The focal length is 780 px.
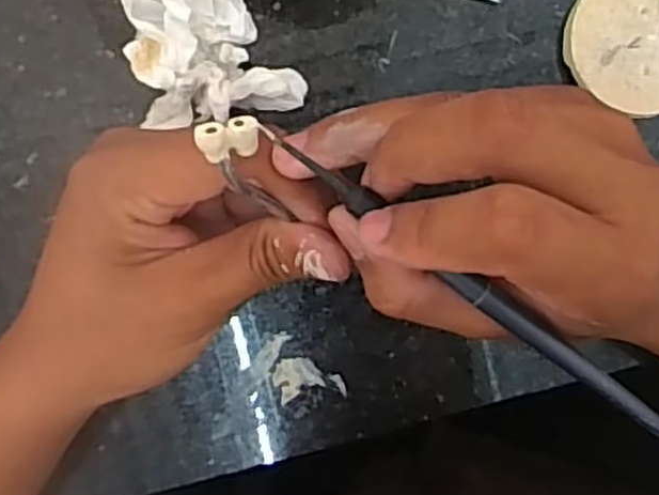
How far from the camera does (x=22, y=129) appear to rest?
1.176 feet

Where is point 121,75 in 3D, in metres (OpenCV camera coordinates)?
(-0.091, -0.076, 0.358)

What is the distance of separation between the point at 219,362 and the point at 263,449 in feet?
0.14

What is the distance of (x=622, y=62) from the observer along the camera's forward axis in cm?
34.7

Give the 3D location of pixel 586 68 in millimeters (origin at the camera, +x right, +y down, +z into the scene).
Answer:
(117, -81, 347)

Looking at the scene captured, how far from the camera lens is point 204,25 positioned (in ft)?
1.15

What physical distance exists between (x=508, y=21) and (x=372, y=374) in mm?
176

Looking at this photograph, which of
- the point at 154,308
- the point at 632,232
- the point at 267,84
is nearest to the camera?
the point at 632,232

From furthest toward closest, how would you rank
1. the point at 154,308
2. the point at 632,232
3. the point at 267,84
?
1. the point at 267,84
2. the point at 154,308
3. the point at 632,232

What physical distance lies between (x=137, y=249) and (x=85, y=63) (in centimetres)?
15.1

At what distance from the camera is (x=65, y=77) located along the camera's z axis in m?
0.36

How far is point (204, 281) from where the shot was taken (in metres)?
0.24

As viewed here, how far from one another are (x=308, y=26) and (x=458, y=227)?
20.4 centimetres

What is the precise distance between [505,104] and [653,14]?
8.29 inches

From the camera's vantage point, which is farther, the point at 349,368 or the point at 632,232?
the point at 349,368

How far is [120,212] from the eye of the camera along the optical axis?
9.25 inches

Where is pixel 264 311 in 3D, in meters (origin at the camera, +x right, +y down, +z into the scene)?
(-0.029, 0.029, 0.362)

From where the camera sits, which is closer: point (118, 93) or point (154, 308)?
point (154, 308)

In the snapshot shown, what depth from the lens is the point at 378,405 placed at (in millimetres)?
364

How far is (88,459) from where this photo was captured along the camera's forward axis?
36.1 centimetres

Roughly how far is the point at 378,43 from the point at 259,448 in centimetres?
19.2

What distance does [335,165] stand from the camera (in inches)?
8.69

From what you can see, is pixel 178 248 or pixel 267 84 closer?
pixel 178 248
